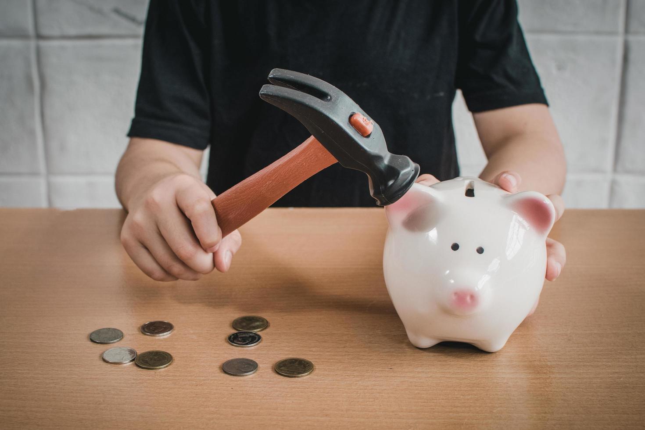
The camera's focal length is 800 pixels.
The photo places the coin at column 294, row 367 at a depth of 50.9 centimeters.
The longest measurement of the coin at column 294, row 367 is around 2.4 centimeters.
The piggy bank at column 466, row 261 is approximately 11.3 centimeters in width.
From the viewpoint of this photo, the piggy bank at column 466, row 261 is 50.1 centimeters away.
